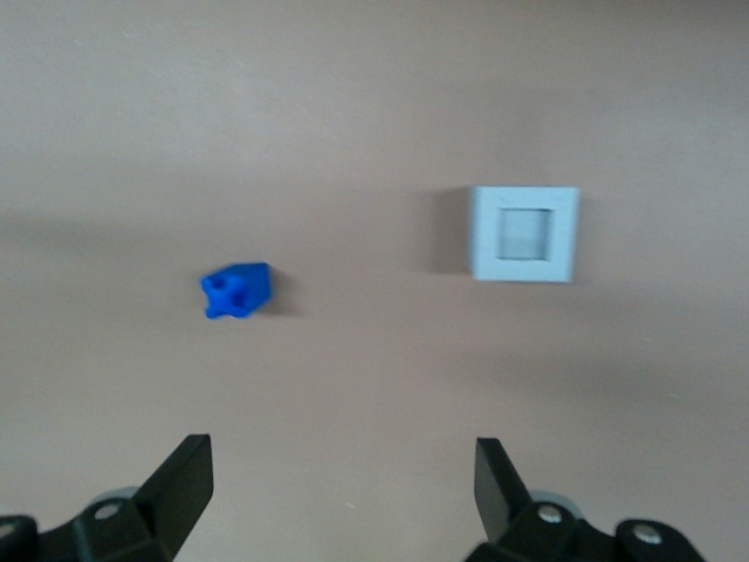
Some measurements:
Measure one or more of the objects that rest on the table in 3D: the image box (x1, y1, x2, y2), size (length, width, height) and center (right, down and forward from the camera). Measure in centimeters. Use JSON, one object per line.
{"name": "blue plastic block", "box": [201, 262, 272, 320], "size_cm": [5.1, 5.0, 8.6], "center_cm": [-15.0, 0.6, 50.6]}

